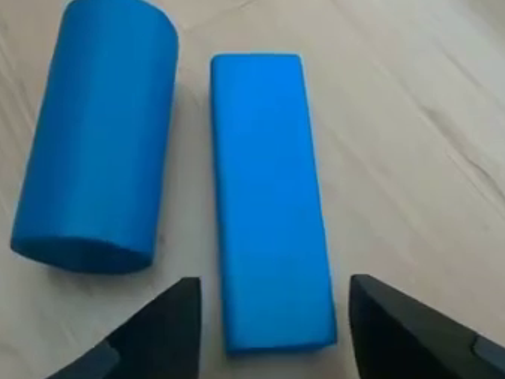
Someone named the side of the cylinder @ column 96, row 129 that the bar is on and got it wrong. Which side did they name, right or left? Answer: Left
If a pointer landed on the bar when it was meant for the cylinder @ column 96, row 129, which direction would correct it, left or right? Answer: Left
